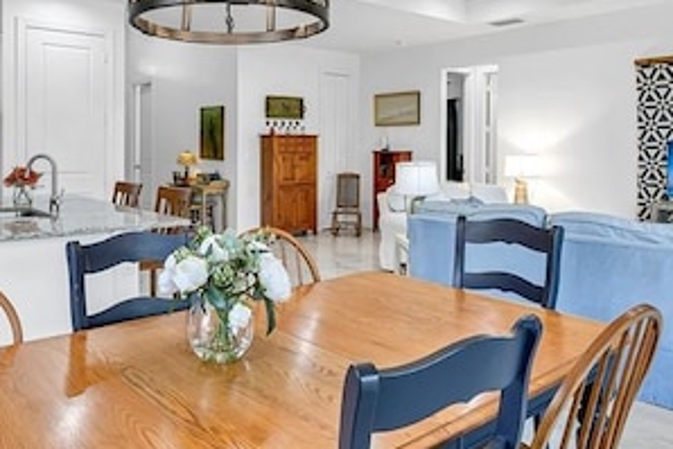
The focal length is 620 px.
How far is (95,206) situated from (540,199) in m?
5.24

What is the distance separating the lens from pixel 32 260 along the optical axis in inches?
117

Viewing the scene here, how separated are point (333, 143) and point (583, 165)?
3.52 meters

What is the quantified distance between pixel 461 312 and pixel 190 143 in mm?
7309

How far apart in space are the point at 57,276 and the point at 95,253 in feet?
4.84

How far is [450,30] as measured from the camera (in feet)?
24.6

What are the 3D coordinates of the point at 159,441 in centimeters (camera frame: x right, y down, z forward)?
(-33, 39, 113)

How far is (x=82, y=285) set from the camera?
1.77 metres

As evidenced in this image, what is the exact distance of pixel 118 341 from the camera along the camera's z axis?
1641 mm

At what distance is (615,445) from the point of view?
59.3 inches

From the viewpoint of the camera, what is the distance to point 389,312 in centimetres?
206

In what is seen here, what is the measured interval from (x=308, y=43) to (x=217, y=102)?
4.95 ft

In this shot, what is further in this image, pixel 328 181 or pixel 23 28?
pixel 328 181

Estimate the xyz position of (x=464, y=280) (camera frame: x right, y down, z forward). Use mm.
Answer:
(478, 208, 2443)

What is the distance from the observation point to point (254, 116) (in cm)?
818

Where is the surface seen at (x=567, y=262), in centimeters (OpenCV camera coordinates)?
(129, 20, 364)

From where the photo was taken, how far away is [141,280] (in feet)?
13.0

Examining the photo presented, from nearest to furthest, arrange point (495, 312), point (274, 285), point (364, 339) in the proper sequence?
point (274, 285) → point (364, 339) → point (495, 312)

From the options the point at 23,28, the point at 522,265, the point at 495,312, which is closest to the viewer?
the point at 495,312

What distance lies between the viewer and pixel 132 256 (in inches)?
73.9

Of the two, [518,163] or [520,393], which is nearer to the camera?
[520,393]

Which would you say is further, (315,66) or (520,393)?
(315,66)

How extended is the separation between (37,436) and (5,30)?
5111 mm
